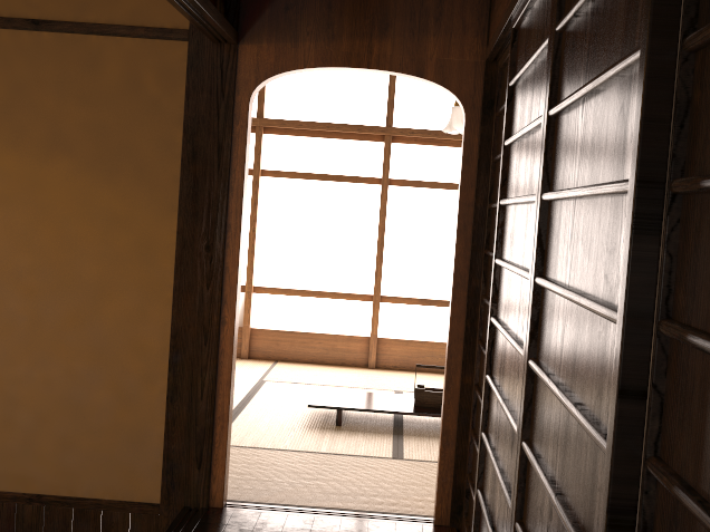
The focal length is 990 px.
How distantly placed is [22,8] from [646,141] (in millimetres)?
3544

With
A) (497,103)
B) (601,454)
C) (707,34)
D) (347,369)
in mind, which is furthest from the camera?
(347,369)

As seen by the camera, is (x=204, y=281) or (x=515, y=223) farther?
(x=204, y=281)

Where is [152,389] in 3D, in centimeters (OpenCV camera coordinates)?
(-88, 54, 431)

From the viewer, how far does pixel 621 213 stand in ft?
4.96

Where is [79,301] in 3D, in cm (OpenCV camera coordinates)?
(-119, 15, 430)

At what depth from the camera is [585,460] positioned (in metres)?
1.64

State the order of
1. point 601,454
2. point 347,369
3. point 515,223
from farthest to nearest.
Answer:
1. point 347,369
2. point 515,223
3. point 601,454

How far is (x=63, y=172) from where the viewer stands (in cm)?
427

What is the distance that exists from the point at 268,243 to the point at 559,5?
10.4m

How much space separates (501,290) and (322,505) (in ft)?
5.81

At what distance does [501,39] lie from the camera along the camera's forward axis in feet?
11.9

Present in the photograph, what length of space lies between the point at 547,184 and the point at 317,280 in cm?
1036

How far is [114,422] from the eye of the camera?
4324 mm

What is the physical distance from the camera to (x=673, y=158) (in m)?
1.34

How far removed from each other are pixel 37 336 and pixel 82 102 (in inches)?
40.6

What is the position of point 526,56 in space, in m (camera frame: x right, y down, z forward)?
(0.51, -0.62, 2.92)

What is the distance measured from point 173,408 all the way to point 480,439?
5.18 feet

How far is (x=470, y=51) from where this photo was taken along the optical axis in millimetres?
4172

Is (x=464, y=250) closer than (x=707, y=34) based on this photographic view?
No

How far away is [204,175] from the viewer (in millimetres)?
4243

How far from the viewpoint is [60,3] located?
13.9 ft

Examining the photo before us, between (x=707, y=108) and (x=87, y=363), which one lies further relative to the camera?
(x=87, y=363)
